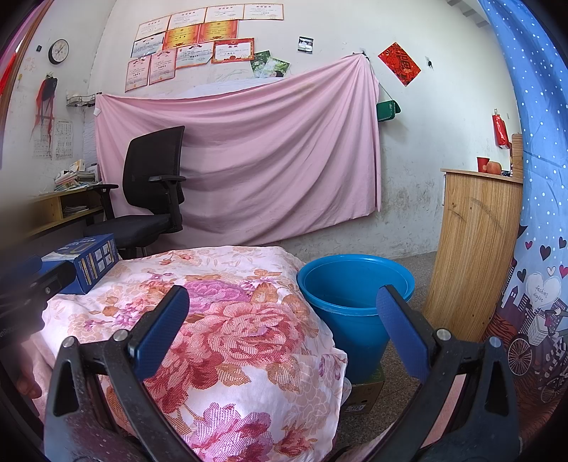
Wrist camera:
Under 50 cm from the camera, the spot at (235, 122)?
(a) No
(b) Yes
(a) No
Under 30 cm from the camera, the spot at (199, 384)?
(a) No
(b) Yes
(b) Yes
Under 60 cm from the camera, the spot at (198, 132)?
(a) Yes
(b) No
(b) No
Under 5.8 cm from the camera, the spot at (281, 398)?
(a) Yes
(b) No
(b) No
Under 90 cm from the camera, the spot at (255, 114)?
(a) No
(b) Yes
(a) No
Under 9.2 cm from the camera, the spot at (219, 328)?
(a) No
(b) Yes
(a) No
